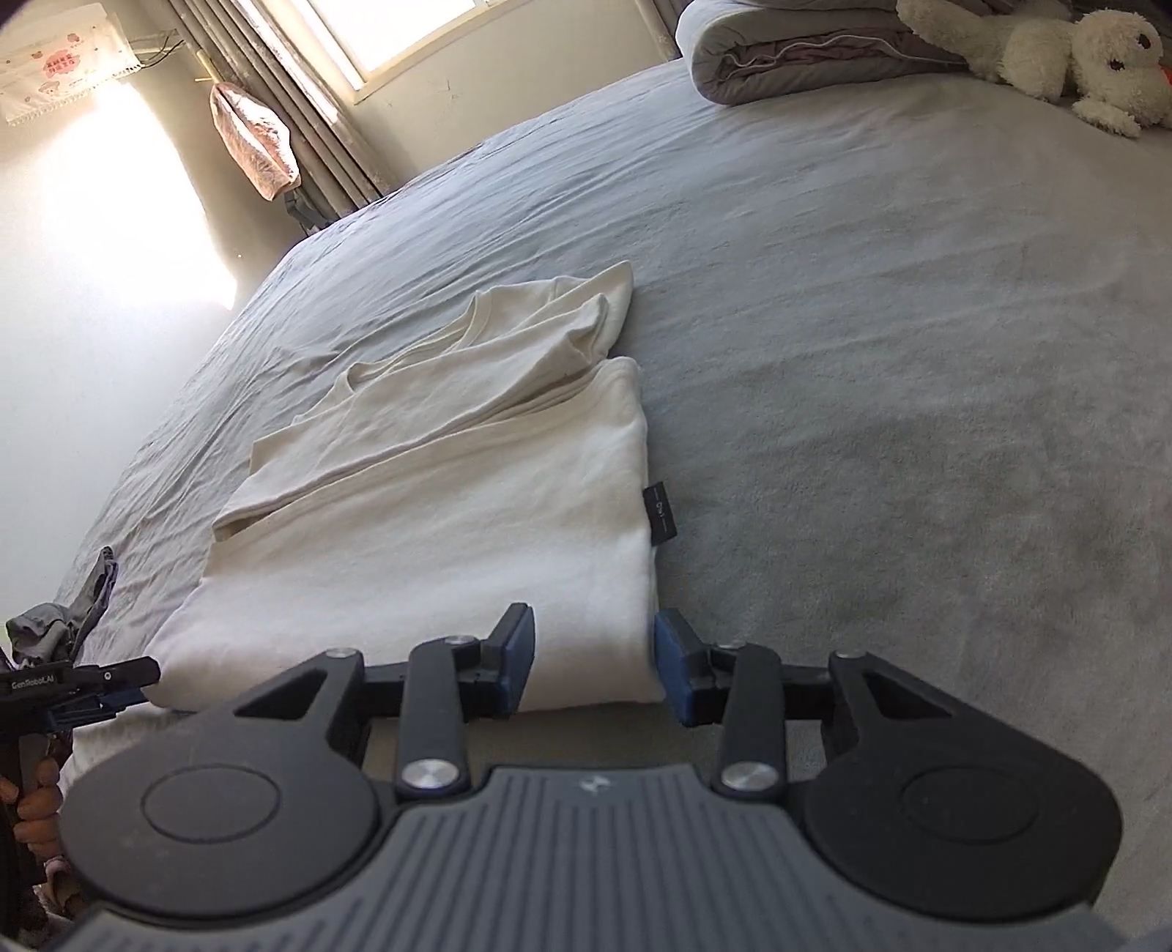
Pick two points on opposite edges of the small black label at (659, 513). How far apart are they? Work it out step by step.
Physical size ≈ 2.3 cm
Edge pixels: (654, 483), (665, 542)
Size in the image = √((665 - 654)² + (542 - 483)²) = 60 px
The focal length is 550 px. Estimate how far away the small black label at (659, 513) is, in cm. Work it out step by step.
Depth = focal length × physical size / size in the image = 550 × 2.3 / 60 = 21.1 cm
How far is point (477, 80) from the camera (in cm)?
191.9
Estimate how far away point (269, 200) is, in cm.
189.9
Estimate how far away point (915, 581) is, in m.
0.146
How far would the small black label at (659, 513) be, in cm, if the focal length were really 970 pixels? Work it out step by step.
Depth = focal length × physical size / size in the image = 970 × 2.3 / 60 = 37.2 cm
